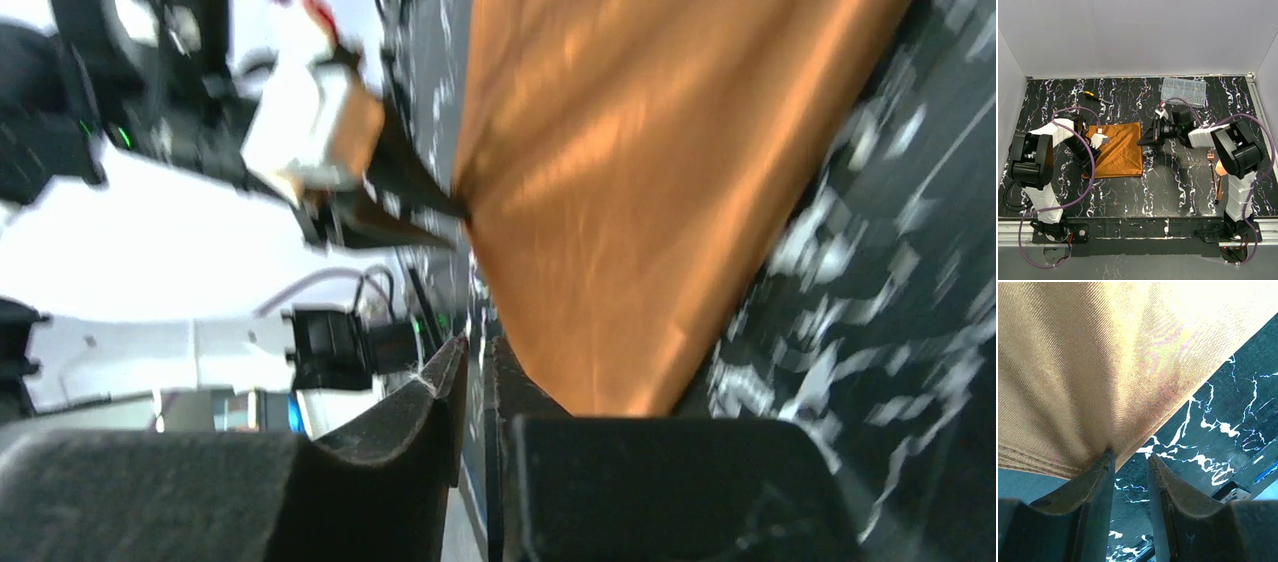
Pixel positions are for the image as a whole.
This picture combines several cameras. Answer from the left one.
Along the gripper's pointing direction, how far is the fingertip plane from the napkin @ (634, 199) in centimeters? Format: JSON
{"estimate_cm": 6.1}

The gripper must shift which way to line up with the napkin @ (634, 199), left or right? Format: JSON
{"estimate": "right"}

